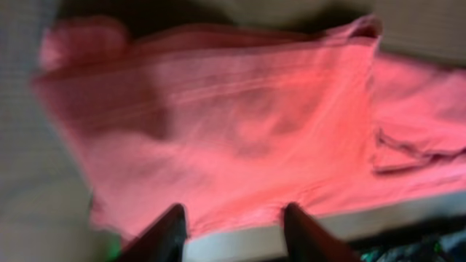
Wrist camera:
Left or right of the claw is the red fabric @ (214, 120)? Answer: Left.
How far must you still advance to be level with the red fabric @ (214, 120) in centimetres? Roughly is fine. Spell it out. Answer: Six centimetres.
Would the jaws have to travel up or down in the wrist-cam image to be aimed directly at the red fabric @ (214, 120)? Answer: Up.
